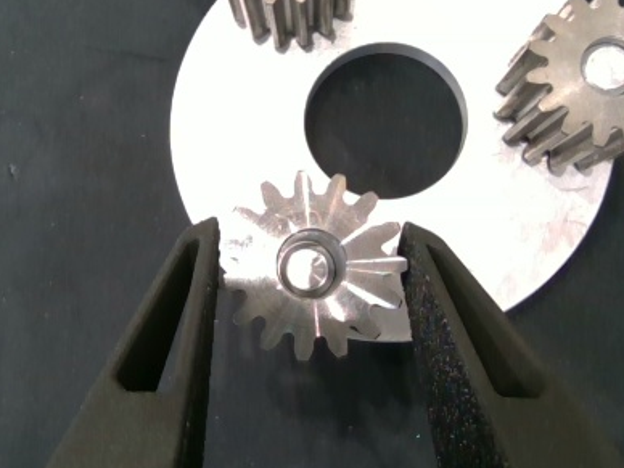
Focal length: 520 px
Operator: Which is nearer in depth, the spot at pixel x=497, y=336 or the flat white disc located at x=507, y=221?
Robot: the spot at pixel x=497, y=336
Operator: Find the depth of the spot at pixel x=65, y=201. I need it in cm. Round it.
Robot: about 17 cm
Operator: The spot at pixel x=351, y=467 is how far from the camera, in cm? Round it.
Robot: about 17 cm
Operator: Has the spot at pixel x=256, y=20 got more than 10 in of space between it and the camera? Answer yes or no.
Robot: no
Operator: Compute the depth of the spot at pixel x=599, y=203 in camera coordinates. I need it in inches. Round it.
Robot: about 7 in
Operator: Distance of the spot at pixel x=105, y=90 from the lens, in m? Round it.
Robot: about 0.18 m
